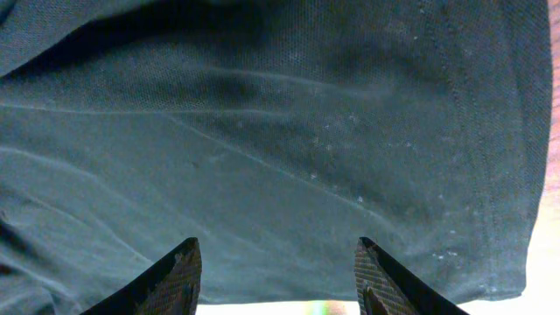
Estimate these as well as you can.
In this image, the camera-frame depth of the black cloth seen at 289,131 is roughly 13.0 centimetres.
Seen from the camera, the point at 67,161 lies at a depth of 17.1 centimetres.
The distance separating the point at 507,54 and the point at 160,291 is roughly 12.7 centimetres.
